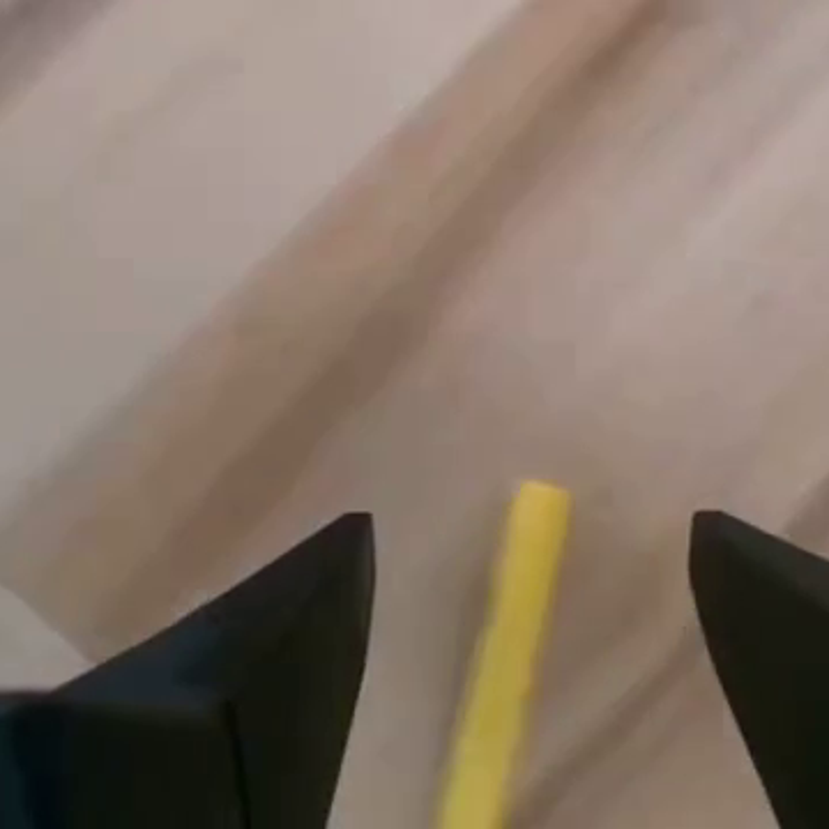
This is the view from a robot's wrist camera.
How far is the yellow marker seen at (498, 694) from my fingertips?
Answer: Approximately 29 mm.
